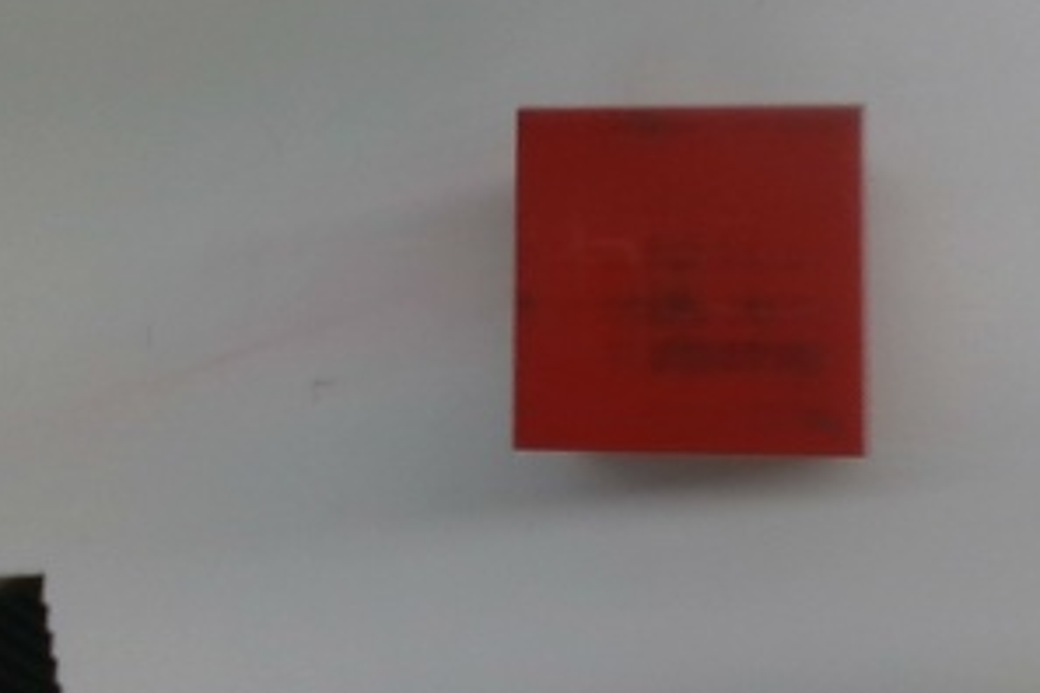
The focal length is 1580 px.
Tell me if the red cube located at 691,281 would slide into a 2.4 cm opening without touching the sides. no
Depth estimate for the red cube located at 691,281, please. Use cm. approximately 23.1 cm
